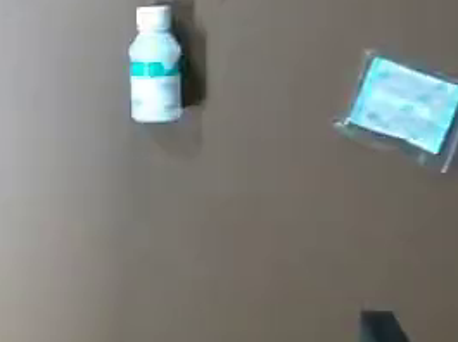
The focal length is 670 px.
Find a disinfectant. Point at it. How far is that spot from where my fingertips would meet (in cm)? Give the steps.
Where the fingertips would meet: at (171, 320), depth ≈ 15.6 cm
Disinfectant: at (154, 52), depth ≈ 57.9 cm
Forward = object depth − fingertip depth = 57.9 − 15.6 = 42.3 cm
Right of the fingertips ≈ -3.7 cm
Down from the fingertips ≈ -8.3 cm
Straight-line distance = √(forward² + right² + down²) = √(42.3² + (-3.7)² + (-8.3)²) = 43.3 cm
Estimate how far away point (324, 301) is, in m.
0.66
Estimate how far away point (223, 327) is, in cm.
66.9
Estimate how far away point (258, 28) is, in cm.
61.5
